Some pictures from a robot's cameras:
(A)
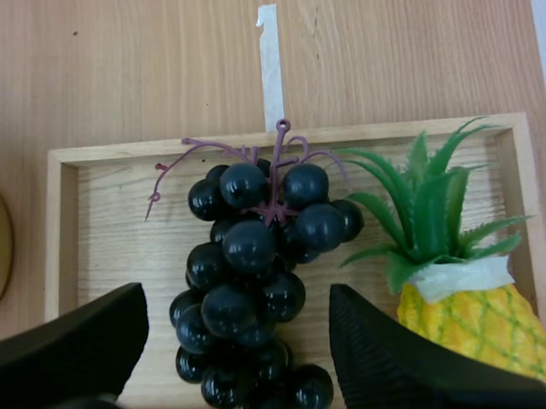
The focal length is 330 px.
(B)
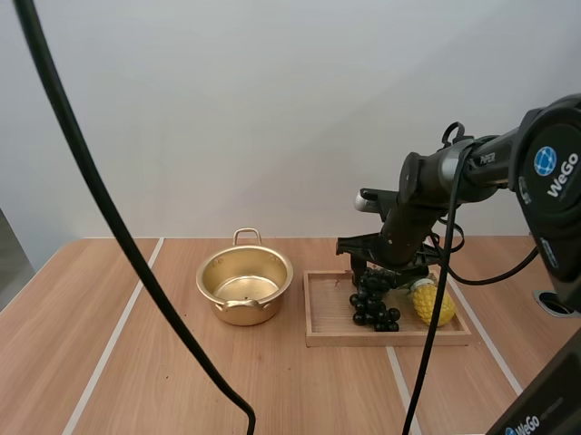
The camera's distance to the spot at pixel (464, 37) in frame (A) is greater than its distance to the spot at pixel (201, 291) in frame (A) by 4.6 centimeters.
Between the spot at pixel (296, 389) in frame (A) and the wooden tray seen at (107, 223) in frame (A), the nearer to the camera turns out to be the spot at pixel (296, 389) in frame (A).
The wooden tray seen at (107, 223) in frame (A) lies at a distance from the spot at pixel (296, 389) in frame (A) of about 14.1 centimeters.
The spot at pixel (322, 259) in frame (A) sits 18.4 centimeters from the camera.
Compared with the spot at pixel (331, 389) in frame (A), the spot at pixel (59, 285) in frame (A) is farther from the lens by 3.5 centimeters.
